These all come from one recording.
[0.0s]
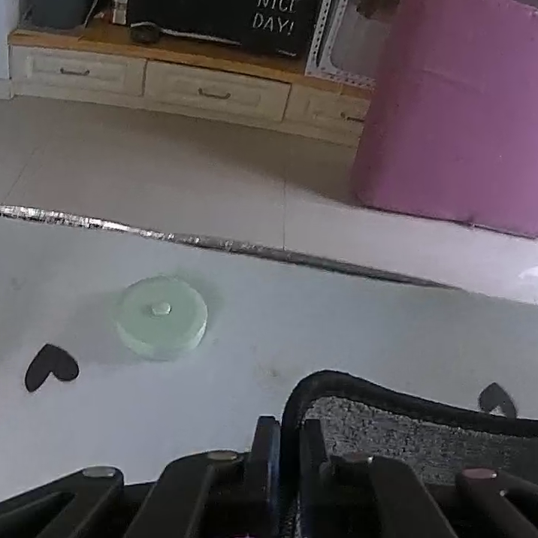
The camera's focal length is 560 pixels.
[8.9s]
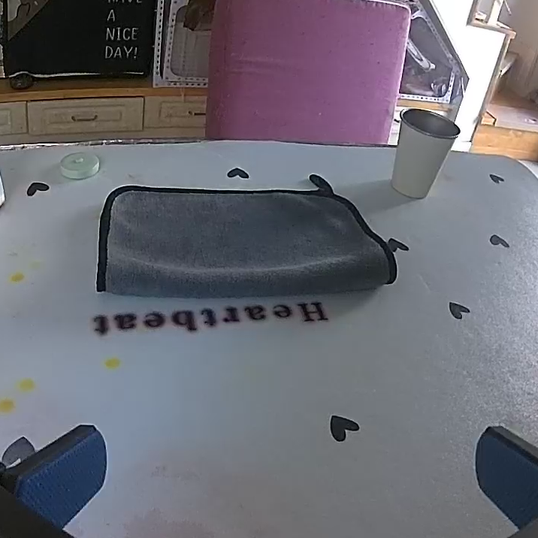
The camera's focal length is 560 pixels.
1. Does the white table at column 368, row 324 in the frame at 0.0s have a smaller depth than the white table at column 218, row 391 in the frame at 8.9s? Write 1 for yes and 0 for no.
1
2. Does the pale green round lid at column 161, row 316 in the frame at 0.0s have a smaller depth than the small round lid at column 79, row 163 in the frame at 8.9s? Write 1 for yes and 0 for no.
1
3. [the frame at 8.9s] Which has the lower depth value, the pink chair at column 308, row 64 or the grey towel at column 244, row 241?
grey towel
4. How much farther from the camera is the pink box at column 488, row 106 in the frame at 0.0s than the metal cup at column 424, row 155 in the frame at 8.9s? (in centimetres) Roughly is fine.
82
